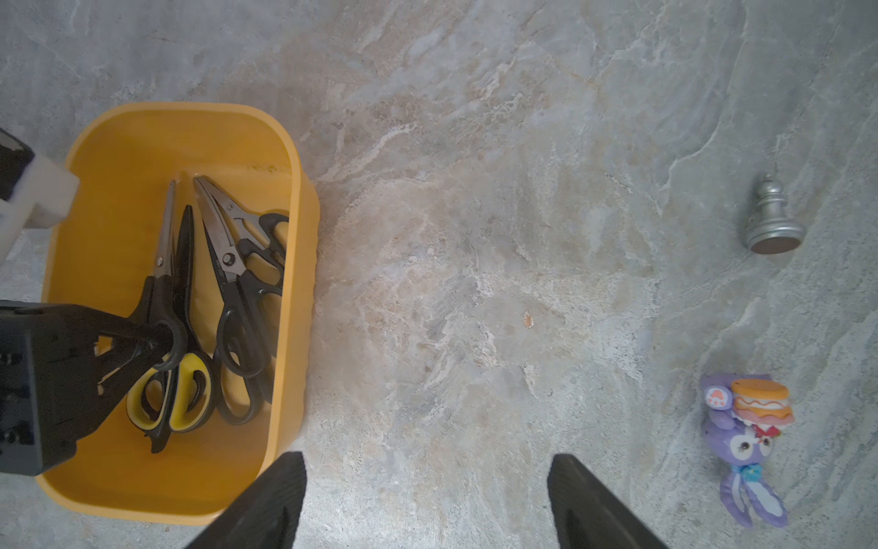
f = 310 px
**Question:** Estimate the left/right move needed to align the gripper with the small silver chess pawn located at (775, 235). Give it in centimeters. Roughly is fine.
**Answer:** right 24 centimeters

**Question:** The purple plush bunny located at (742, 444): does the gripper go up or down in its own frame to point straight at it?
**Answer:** down

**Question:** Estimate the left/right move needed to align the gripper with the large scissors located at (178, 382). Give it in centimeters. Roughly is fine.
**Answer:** left 19 centimeters

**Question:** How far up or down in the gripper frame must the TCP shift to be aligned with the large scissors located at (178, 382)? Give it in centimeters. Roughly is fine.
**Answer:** down 8 centimeters

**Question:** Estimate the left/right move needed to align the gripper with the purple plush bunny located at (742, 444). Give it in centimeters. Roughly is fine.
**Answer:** right 21 centimeters

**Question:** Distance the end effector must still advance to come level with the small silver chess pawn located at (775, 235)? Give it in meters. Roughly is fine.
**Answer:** 0.15 meters

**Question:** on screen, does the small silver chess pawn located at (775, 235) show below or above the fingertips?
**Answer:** above

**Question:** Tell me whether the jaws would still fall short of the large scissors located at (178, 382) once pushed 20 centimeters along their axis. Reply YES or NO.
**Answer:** NO

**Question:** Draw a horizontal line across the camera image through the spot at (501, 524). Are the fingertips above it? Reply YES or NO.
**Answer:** YES

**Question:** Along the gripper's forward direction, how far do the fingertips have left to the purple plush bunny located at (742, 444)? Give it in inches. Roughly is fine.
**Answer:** 3 inches

